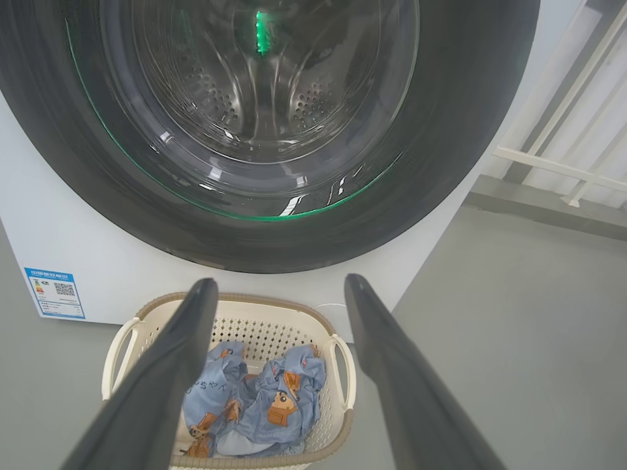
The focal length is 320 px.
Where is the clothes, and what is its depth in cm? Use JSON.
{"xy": [264, 405], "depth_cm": 44.7}
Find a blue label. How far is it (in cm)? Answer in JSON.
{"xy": [55, 292], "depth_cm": 47.7}
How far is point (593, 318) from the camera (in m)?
0.863
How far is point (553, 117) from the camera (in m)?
1.169
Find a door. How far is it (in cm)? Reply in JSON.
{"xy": [453, 156], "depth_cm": 34.0}
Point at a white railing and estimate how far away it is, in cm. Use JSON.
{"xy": [590, 176], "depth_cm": 126.2}
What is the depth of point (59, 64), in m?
0.285
